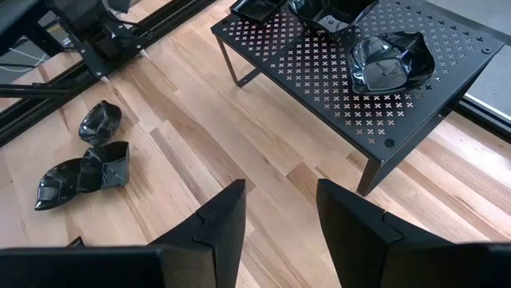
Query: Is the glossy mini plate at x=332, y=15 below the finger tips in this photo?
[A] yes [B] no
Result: B
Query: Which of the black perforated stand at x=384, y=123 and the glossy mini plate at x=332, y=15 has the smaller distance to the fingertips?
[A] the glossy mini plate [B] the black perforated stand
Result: B
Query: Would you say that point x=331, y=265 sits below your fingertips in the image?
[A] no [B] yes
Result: B
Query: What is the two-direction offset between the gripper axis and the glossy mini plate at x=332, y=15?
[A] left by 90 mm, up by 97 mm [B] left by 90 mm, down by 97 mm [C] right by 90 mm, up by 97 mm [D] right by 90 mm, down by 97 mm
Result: C
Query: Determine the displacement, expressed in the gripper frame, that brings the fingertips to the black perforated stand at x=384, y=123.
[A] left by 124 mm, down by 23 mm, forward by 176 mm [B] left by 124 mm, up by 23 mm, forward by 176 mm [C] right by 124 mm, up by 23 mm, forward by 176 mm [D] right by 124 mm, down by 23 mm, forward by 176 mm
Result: D
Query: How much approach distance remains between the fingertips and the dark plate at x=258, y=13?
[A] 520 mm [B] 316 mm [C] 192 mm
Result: B
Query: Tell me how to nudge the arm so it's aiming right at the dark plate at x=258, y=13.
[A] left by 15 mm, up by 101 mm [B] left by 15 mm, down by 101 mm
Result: A
